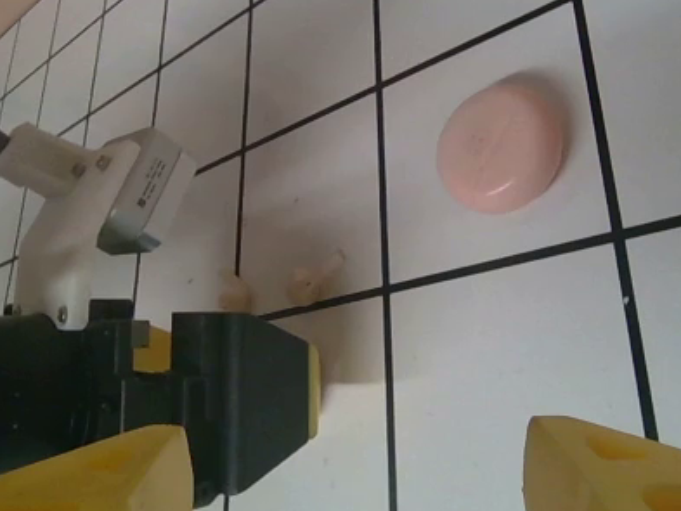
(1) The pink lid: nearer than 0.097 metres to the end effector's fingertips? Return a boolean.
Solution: False
